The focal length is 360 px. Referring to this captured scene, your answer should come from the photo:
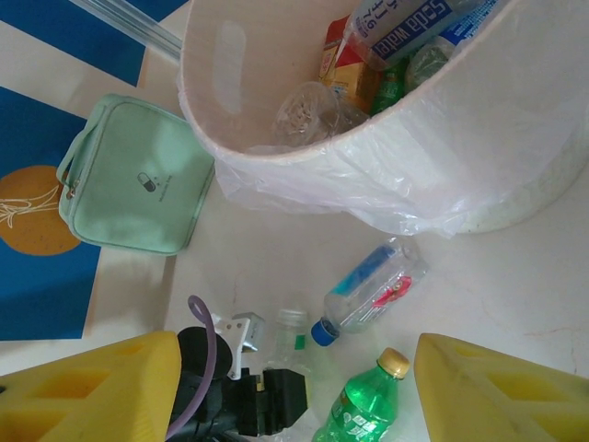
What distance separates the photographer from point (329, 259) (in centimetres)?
50.5

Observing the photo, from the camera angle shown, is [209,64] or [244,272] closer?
[209,64]

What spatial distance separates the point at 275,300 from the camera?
1.820 feet

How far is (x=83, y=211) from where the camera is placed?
0.579m

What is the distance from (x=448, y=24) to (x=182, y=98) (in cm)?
19.4

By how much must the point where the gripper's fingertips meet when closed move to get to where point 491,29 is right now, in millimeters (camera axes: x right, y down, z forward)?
(67, -99, 29)

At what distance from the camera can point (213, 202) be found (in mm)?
713

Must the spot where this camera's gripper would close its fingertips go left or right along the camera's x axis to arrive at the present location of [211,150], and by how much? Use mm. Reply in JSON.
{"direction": "left", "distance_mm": 51}

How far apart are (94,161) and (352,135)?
0.542 m

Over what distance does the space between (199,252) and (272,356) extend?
1.019ft

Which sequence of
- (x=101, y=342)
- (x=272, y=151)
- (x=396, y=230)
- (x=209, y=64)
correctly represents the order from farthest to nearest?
(x=101, y=342), (x=209, y=64), (x=396, y=230), (x=272, y=151)

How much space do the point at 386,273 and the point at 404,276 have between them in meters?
0.019

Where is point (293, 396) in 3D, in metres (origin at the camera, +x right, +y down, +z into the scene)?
(0.000, 0.196, 0.403)

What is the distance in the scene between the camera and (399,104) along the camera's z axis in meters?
0.140

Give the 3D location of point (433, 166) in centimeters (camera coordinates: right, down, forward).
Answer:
(6.7, -2.6, 17.3)

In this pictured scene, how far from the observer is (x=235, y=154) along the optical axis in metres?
0.199

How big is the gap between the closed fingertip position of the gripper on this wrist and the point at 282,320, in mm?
403

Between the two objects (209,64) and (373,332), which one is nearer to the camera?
(209,64)

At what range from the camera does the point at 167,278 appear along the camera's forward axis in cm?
77.4

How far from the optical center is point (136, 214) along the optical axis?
64.2 cm

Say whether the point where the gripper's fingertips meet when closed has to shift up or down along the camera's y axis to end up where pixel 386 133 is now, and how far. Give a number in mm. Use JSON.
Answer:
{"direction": "up", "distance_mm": 70}

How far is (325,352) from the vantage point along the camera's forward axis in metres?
0.478

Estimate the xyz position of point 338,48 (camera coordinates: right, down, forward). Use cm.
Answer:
(4.2, -15.9, 33.1)

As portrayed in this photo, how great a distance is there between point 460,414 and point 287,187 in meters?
0.163

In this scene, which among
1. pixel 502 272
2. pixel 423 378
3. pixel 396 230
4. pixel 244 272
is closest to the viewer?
pixel 423 378

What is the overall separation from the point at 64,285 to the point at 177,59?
54.7 centimetres

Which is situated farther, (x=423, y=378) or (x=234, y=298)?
(x=234, y=298)
